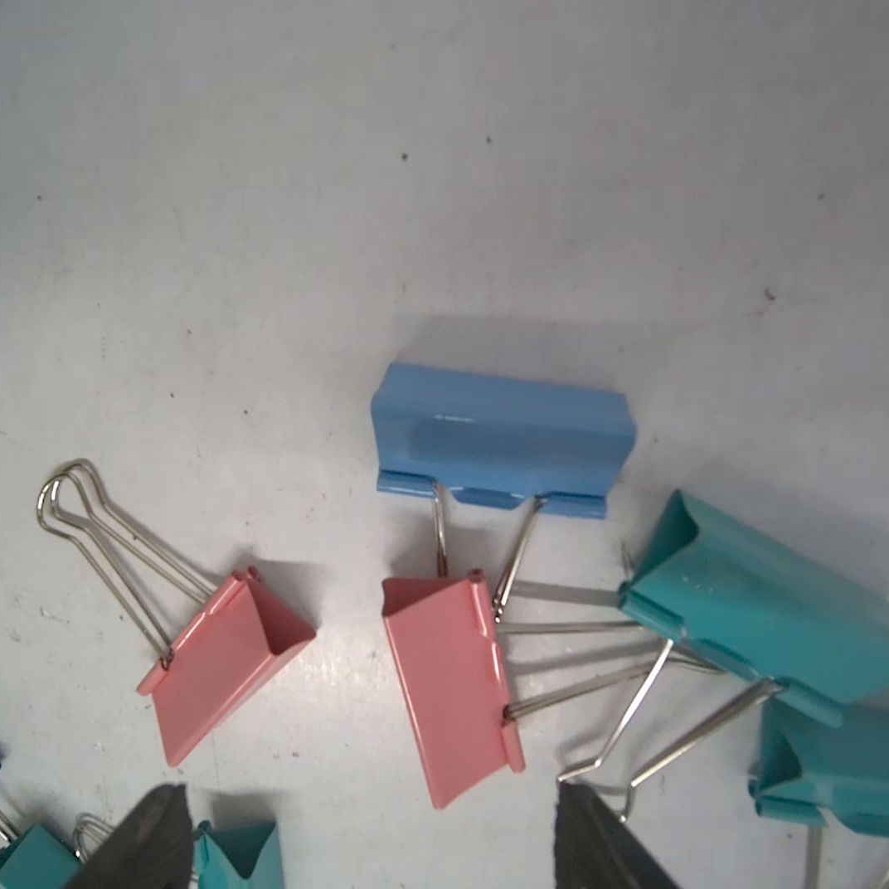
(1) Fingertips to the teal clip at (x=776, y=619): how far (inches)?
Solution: 3.4 inches
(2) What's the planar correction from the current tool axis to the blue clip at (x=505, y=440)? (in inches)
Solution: right: 1.1 inches / up: 1.8 inches
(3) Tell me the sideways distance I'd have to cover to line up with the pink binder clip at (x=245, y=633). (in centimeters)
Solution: left: 3.3 centimeters
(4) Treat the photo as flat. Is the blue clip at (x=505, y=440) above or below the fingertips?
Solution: above
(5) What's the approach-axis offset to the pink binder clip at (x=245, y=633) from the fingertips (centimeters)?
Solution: 5.1 centimeters
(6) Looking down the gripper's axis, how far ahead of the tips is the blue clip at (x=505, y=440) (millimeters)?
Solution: 46 millimeters
